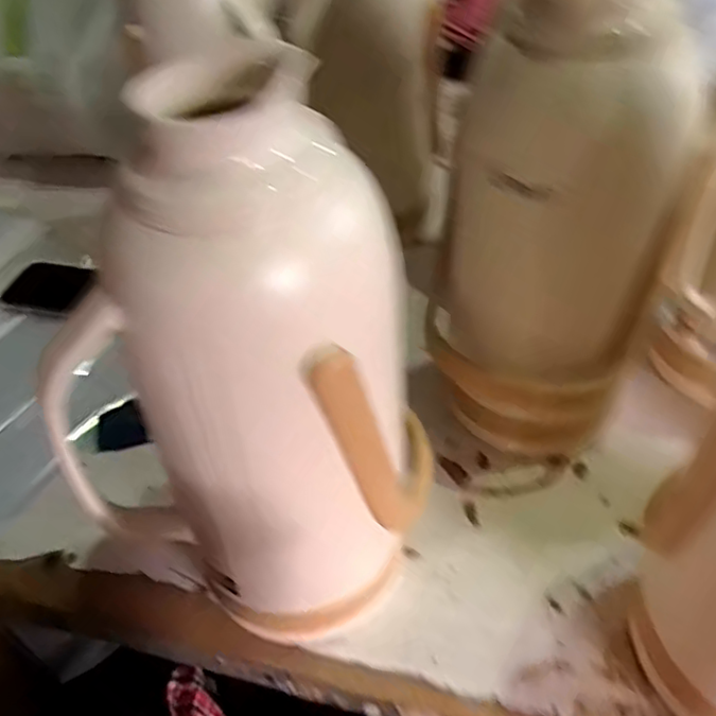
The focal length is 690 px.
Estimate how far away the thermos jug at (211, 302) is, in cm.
37.1
